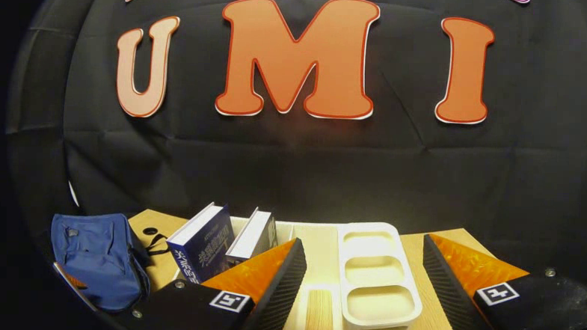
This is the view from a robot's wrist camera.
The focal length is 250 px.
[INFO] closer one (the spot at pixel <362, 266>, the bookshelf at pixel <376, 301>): the bookshelf at pixel <376, 301>
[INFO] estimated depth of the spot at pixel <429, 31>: 39 cm
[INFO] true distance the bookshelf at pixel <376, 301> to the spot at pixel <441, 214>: 43 cm
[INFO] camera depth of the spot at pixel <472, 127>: 44 cm
